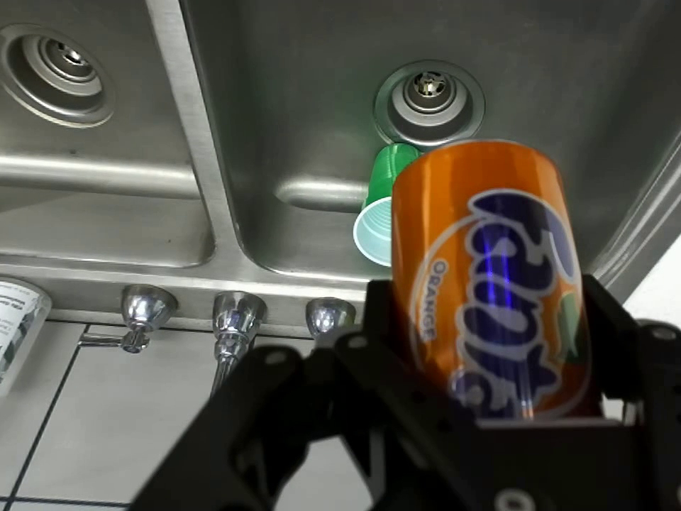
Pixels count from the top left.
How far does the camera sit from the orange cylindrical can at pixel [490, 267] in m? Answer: 0.129
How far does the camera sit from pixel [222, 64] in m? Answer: 0.405
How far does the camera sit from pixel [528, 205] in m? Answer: 0.136
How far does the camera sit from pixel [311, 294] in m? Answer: 0.576
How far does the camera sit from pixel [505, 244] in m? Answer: 0.131
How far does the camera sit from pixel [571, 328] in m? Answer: 0.125
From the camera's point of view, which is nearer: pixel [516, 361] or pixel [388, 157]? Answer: pixel [516, 361]
